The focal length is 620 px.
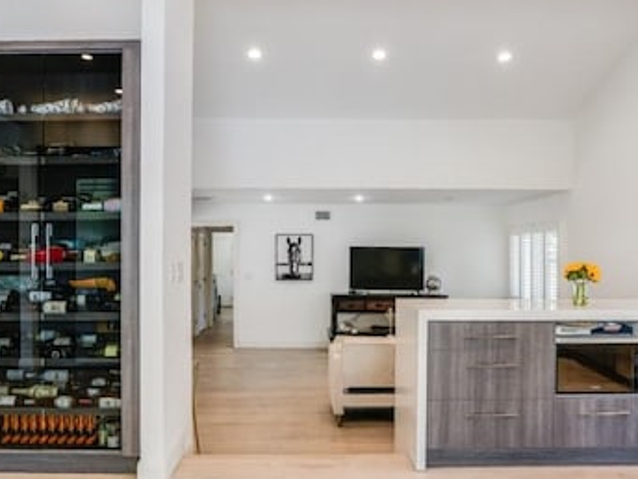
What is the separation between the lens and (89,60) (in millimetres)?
3424

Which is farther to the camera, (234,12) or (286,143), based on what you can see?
(286,143)

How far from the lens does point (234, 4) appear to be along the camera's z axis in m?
5.52

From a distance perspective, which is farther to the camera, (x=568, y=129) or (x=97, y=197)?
(x=568, y=129)

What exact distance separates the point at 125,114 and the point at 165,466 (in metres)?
1.81

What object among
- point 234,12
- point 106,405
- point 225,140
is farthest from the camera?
point 225,140

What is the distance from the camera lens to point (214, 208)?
9894 mm

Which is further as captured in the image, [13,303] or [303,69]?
[303,69]

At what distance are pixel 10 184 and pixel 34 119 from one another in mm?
385

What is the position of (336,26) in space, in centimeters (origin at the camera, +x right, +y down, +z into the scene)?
(15, -192, 586)

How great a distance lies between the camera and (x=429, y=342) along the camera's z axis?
10.9 feet

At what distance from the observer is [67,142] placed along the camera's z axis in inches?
138

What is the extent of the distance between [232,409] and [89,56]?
3.53 meters

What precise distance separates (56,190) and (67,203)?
10 centimetres

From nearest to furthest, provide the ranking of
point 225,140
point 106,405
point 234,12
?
point 106,405, point 234,12, point 225,140

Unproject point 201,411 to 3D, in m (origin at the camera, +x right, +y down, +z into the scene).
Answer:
(-1.11, 1.61, 5.68)

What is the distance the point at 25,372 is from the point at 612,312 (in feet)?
10.6

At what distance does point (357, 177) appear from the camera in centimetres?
746

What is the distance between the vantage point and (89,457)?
322cm

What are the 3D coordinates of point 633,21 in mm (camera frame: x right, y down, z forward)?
(2846, -1959, 5938)

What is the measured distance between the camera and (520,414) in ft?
10.9

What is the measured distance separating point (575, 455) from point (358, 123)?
4879 millimetres

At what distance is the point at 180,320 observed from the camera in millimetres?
3585
